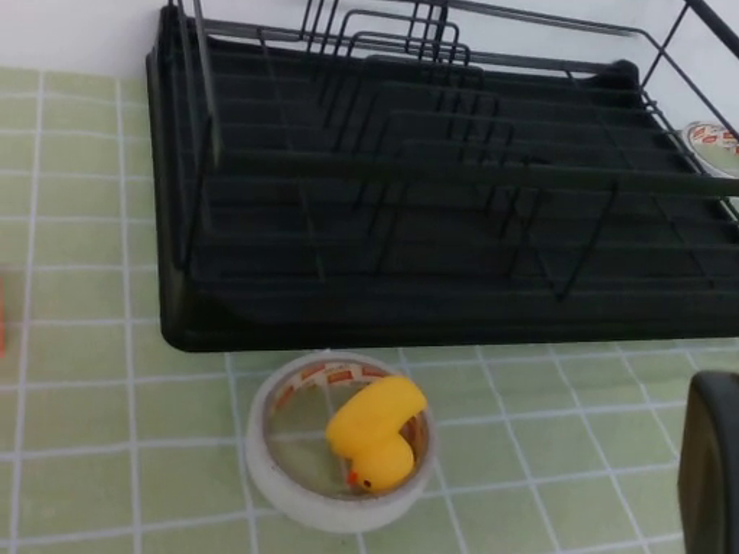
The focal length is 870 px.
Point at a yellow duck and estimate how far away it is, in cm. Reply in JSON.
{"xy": [364, 430], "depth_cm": 43.4}
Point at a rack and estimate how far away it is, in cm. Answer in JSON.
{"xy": [401, 160], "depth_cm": 43.7}
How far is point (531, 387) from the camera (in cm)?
53.2
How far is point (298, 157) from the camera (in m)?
0.415
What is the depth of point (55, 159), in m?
0.580
